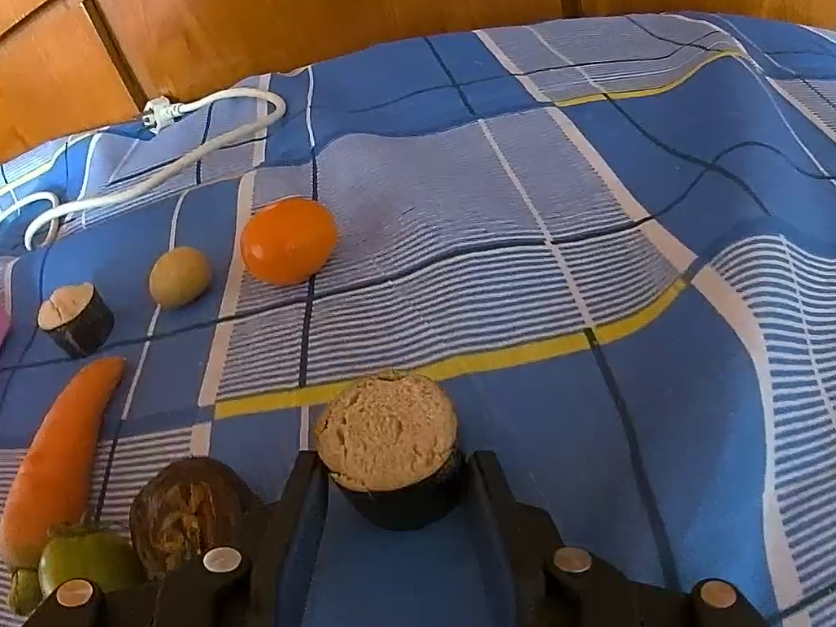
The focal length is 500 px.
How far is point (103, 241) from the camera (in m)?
0.249
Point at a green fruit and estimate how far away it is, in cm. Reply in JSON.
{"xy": [101, 558], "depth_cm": 10.6}
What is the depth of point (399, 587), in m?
0.111
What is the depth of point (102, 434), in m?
0.169
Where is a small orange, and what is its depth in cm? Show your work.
Pixel: (290, 238)
Edges: (253, 275), (322, 206)
Size in pixels = √((322 - 253)² + (275 - 206)²) = 98 px
Physical size ≈ 3.8 cm
Distance from the camera = focal length · physical size / size in pixels = 500 · 3.8 / 98 = 19.4 cm
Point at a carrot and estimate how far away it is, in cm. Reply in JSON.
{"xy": [50, 488], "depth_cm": 13.1}
